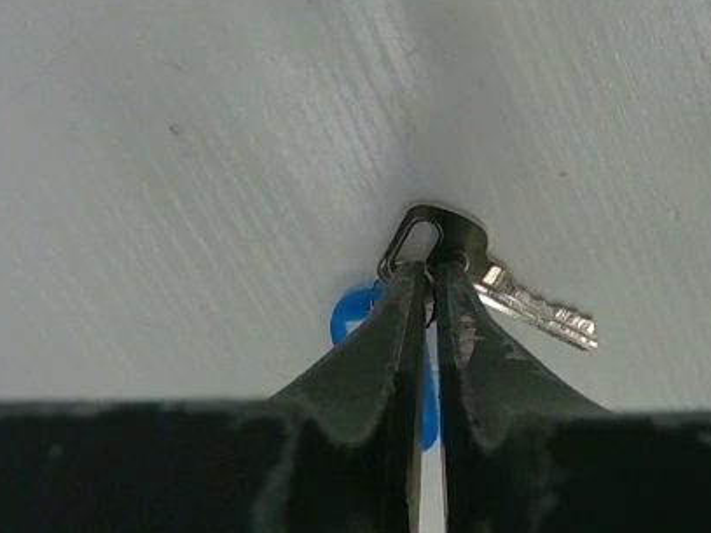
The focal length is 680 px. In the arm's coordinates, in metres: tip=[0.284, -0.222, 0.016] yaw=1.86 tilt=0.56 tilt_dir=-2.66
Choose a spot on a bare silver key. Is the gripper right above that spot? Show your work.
Bare silver key: pixel (462, 240)
Going straight down, the gripper lands at: (431, 270)
Gap right in the image ~ 0.008 m
Gap up in the image ~ 0.008 m
Image right, in the arm's axes = (cos(yaw), sin(yaw)) = (cos(1.86), sin(1.86)) = (-0.285, 0.958)
Image up, in the arm's axes = (-sin(yaw), cos(yaw)) = (-0.958, -0.285)
Move = gap right * image right + gap up * image up = 0.008 * (-0.285, 0.958) + 0.008 * (-0.958, -0.285) = (-0.010, 0.005) m
New position = tip + move = (0.284, -0.222) + (-0.010, 0.005) = (0.274, -0.217) m
Length of the move = sqrt((-0.010)**2 + 0.005**2) = 0.011 m
Lined up (within 0.02 m)? 0.011 < 0.02, so yes
